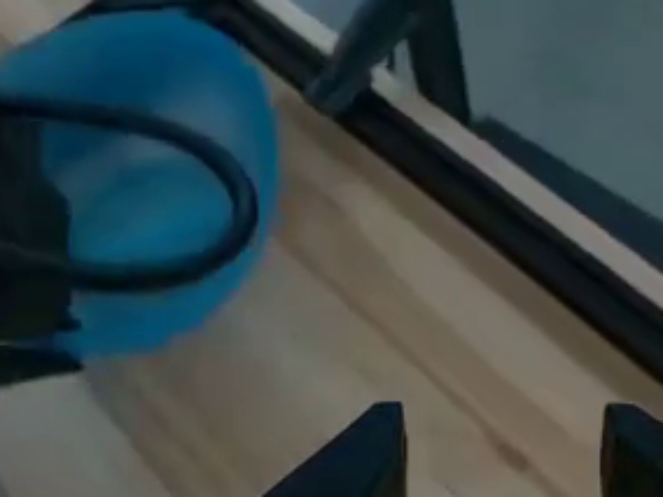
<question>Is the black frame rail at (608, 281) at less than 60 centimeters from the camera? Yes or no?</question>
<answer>Yes.</answer>
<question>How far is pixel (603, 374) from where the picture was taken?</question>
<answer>30.9 centimeters.</answer>
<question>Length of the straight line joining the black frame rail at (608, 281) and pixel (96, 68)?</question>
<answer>26.9 centimeters.</answer>
